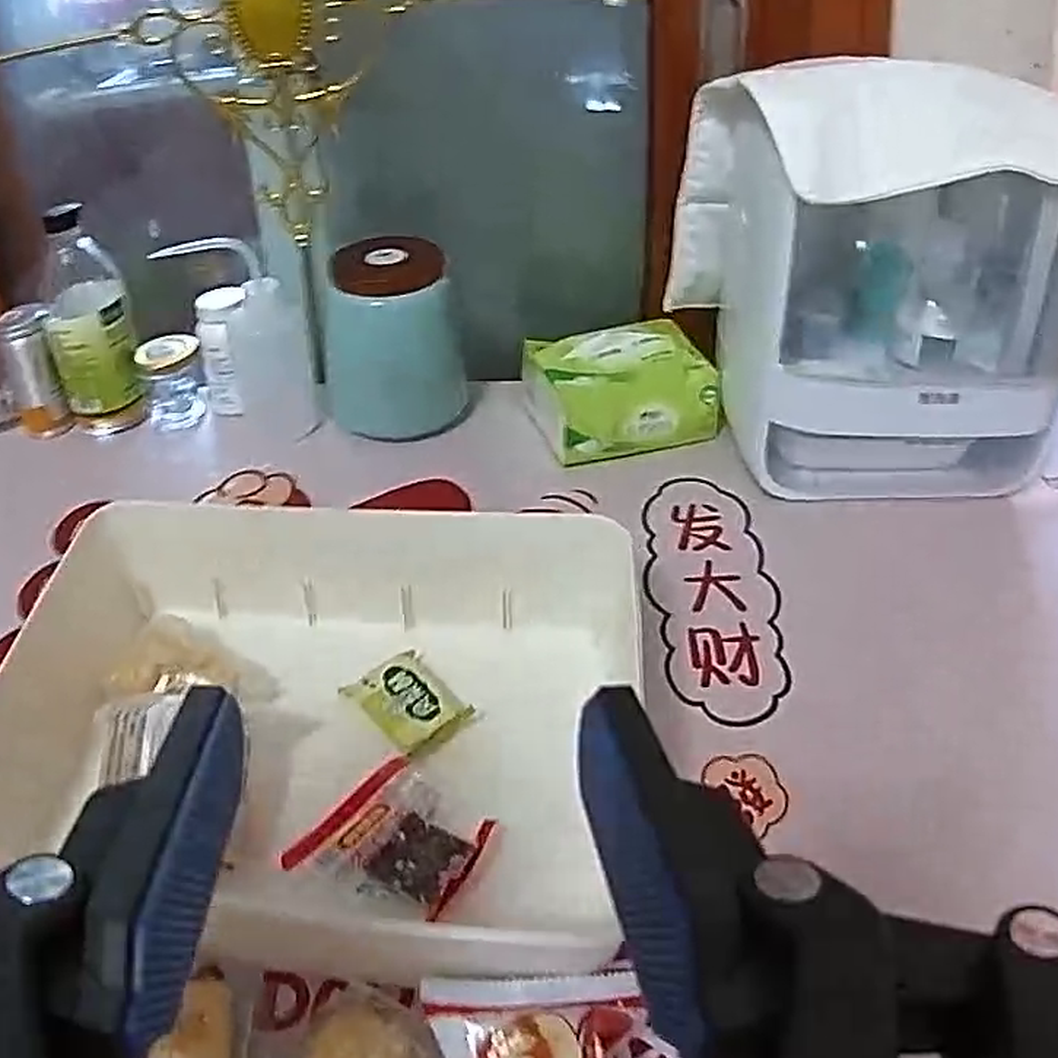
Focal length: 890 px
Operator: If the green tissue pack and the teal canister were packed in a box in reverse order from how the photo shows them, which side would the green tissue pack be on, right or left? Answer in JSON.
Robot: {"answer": "left"}
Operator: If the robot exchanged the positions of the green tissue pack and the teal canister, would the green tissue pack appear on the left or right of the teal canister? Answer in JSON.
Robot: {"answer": "left"}
